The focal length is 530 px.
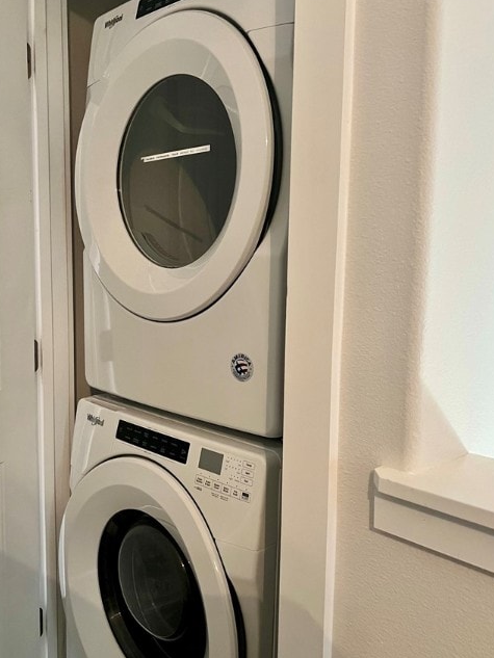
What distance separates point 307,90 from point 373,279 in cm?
26

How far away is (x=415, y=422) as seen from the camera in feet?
2.09

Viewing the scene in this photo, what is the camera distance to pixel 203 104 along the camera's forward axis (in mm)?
949

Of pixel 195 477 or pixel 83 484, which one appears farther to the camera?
pixel 83 484

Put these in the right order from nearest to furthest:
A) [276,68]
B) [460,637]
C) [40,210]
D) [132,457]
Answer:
[460,637]
[276,68]
[132,457]
[40,210]

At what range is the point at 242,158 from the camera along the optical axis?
33.1 inches

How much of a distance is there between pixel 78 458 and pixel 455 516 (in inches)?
32.6

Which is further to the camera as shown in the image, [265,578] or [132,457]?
[132,457]

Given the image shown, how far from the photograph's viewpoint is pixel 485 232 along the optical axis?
0.73 meters

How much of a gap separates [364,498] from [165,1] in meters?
0.95

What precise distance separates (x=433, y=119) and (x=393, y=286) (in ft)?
0.63

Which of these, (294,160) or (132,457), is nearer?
(294,160)

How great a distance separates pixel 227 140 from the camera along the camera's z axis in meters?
0.92

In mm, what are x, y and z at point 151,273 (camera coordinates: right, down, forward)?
(-182, -105, 1016)

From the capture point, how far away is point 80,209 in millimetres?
1132

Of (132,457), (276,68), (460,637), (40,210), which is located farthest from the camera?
(40,210)

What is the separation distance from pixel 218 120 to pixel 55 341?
0.72 metres

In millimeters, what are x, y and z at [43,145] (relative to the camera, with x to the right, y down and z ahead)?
(-485, -438, 1264)

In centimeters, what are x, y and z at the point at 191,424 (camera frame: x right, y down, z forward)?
(-10, 18, 101)

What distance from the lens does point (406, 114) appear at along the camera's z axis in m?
0.62

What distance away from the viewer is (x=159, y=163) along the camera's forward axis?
3.44 ft

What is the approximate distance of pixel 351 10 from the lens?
0.65m

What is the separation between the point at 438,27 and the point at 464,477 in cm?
52
